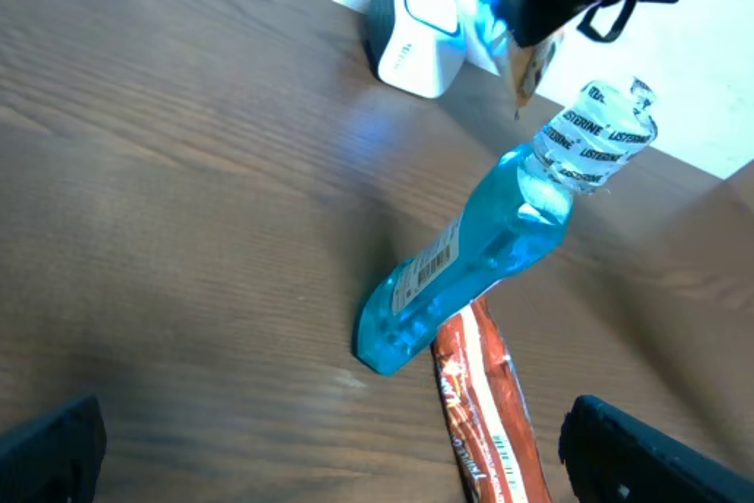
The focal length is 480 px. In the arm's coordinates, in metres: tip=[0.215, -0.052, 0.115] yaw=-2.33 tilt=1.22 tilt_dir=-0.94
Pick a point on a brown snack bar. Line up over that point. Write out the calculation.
Brown snack bar: pixel (488, 423)
Spot straight below the gripper: below the picture
Error right in the picture ≈ 0.156 m
Error up in the picture ≈ 0.068 m
Picture right, in the arm's axes = (cos(yaw), sin(yaw)) = (cos(-2.33), sin(-2.33)) = (-0.688, -0.725)
Picture up, in the arm's axes = (-sin(yaw), cos(yaw)) = (0.725, -0.688)
Move = error right * picture right + error up * picture up = 0.156 * (-0.688, -0.725) + 0.068 * (0.725, -0.688) = (-0.058, -0.160) m
New position = tip + move = (0.215, -0.052) + (-0.058, -0.160) = (0.157, -0.212) m
Length of the move = sqrt((-0.058)^2 + (-0.160)^2) = 0.170 m
Lined up before moving (within 0.02 m)? 0.170 >= 0.02, so no
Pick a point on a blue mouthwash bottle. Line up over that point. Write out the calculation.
Blue mouthwash bottle: pixel (474, 255)
Spot straight below the gripper: below the picture
Error right in the picture ≈ 0.086 m
Error up in the picture ≈ 0.102 m
Picture right, in the arm's axes = (cos(yaw), sin(yaw)) = (cos(-2.33), sin(-2.33)) = (-0.688, -0.725)
Picture up, in the arm's axes = (-sin(yaw), cos(yaw)) = (0.725, -0.688)
Move = error right * picture right + error up * picture up = 0.086 * (-0.688, -0.725) + 0.102 * (0.725, -0.688) = (0.015, -0.133) m
New position = tip + move = (0.215, -0.052) + (0.015, -0.133) = (0.230, -0.185) m
Length of the move = sqrt(0.015^2 + (-0.133)^2) = 0.134 m
Lined up before moving (within 0.02 m)? 0.134 >= 0.02, so no
